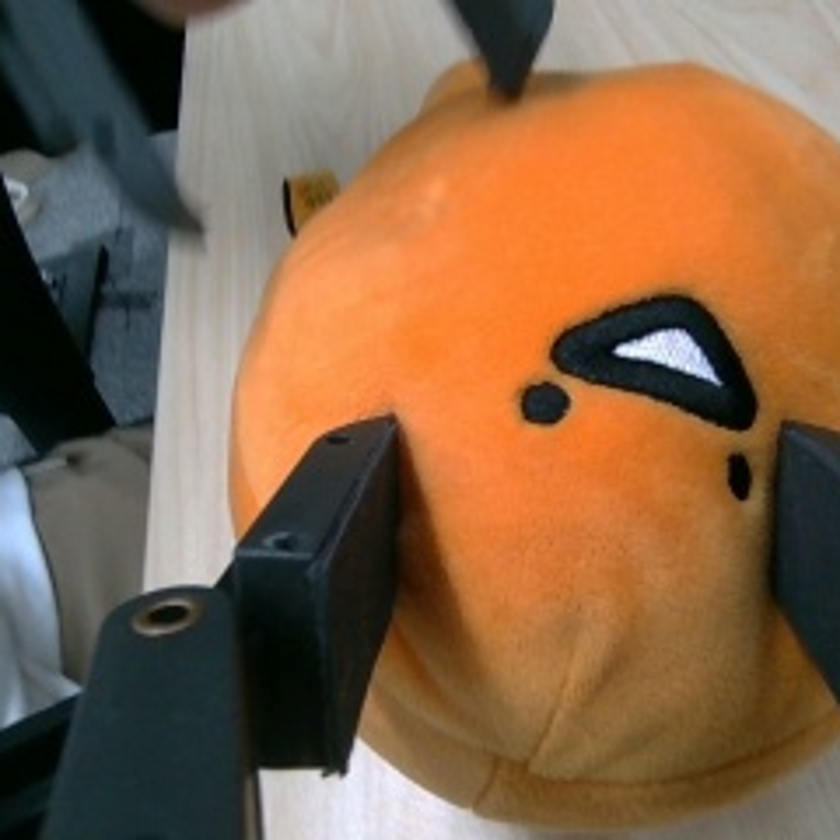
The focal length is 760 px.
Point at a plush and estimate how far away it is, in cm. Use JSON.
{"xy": [617, 274], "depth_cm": 9.1}
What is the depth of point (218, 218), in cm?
28.4
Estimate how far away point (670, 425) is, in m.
0.088
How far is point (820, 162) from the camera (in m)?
0.109
